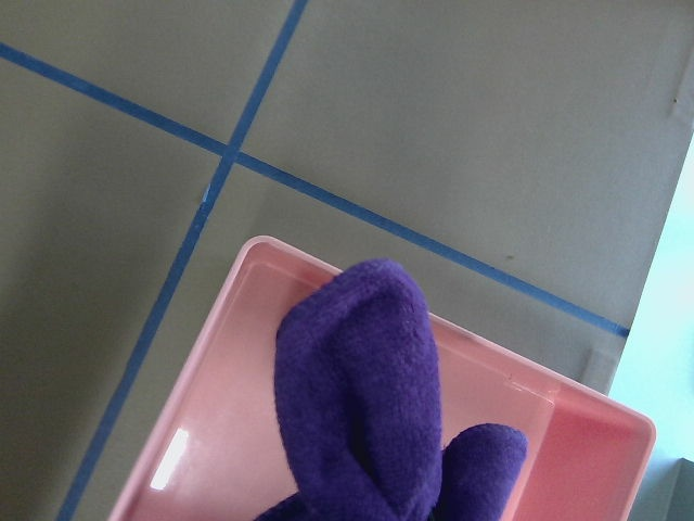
Find the distance between the spot at pixel [208, 106] and the camera. ~40.2 cm
Give me the range from the camera to the spot at pixel [474, 138]. ~45.3 cm
distance the spot at pixel [309, 164] and the spot at pixel [170, 131] ~11.2 cm
Along the viewing direction, how far away is the spot at pixel [170, 131]? ~39.4 cm
The spot at pixel [140, 339] is how far from the camera? ~38.5 cm
